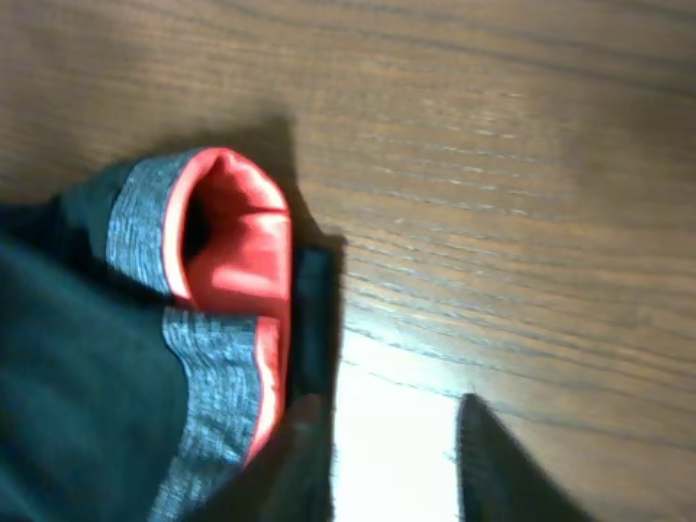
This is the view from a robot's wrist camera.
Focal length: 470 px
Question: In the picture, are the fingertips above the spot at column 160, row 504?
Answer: Yes

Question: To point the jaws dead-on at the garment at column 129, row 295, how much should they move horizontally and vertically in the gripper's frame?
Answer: Left 0.12 m, then down 0.04 m

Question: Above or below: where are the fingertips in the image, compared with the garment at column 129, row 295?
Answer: Below

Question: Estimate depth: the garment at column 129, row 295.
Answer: 0.22 m

